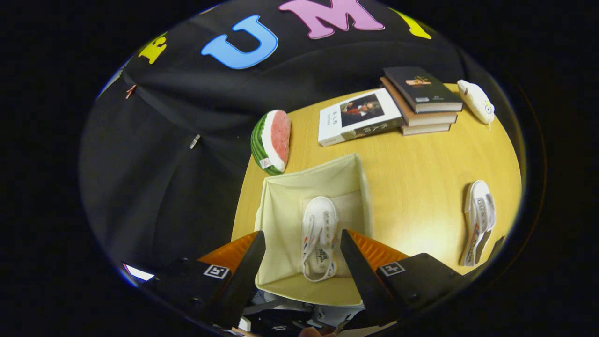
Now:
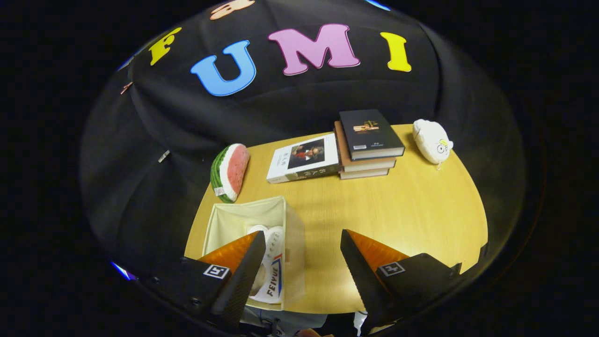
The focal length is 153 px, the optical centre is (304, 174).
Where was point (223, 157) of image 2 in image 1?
[263, 125]
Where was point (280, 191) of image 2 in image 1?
[336, 153]
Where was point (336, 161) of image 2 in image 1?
[398, 114]
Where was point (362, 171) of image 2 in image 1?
[426, 125]
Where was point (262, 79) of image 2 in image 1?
[287, 45]
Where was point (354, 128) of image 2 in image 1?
[407, 82]
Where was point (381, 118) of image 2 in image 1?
[428, 74]
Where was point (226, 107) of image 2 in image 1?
[253, 78]
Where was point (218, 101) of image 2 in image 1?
[242, 74]
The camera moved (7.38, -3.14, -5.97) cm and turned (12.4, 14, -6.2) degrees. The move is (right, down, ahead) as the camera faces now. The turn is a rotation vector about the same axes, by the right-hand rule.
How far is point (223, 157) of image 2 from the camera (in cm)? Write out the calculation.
In image 1: (263, 125)
Lens distortion: too large to triangulate
Depth by eye ~ 56.5 cm
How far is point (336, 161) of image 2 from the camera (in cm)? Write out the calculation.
In image 1: (398, 114)
Lens distortion: too large to triangulate
Depth by eye ~ 45.8 cm
